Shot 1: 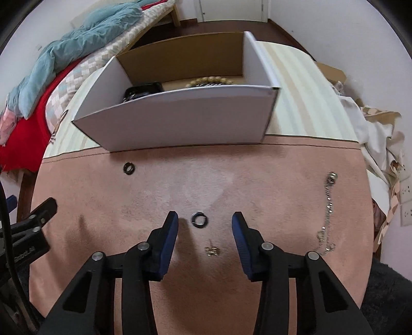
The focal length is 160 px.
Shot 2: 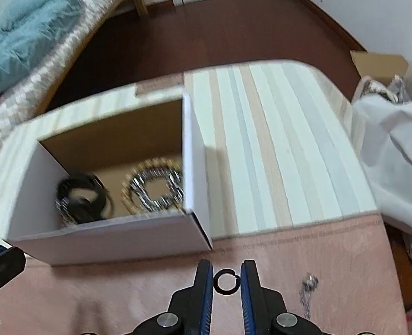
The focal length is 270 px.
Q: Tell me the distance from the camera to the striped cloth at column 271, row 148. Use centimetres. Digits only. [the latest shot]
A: 26.9
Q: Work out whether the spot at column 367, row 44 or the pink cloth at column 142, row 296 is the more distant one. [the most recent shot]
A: spot at column 367, row 44
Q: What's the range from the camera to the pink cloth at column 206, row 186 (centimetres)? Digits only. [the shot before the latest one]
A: 14.3
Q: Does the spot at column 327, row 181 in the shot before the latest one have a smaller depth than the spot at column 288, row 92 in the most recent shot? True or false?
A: true
